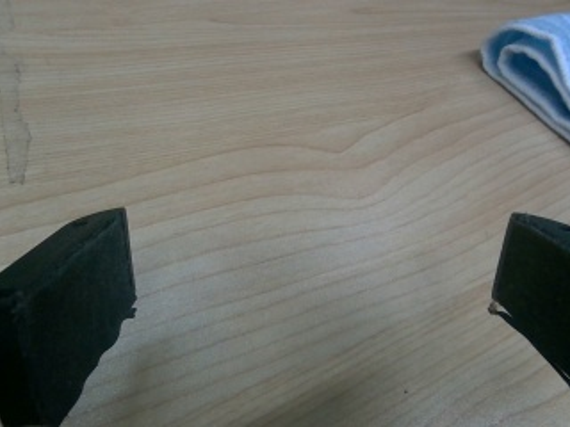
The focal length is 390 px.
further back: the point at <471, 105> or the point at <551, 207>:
the point at <471, 105>
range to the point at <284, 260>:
13.3cm
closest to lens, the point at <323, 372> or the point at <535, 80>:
the point at <323, 372>
